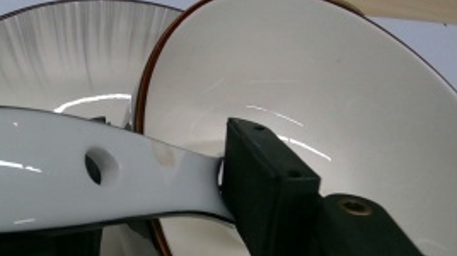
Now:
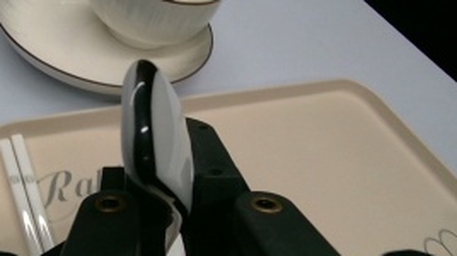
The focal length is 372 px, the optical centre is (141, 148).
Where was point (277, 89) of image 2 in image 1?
out of view
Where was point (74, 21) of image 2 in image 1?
hidden
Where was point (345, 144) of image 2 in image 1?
out of view
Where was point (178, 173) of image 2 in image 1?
moved
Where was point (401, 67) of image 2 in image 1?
out of view
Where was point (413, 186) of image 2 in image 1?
out of view
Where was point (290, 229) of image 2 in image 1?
on the gripper
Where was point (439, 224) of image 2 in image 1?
out of view
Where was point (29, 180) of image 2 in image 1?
out of view
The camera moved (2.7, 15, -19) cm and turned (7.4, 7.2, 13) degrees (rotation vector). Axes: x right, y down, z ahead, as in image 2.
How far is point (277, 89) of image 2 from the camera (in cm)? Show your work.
In image 1: out of view, so can't triangulate
Depth by eye ≈ 33.0 cm
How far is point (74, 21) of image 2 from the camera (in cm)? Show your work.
In image 1: hidden, so can't triangulate
Depth by eye ≈ 32.1 cm
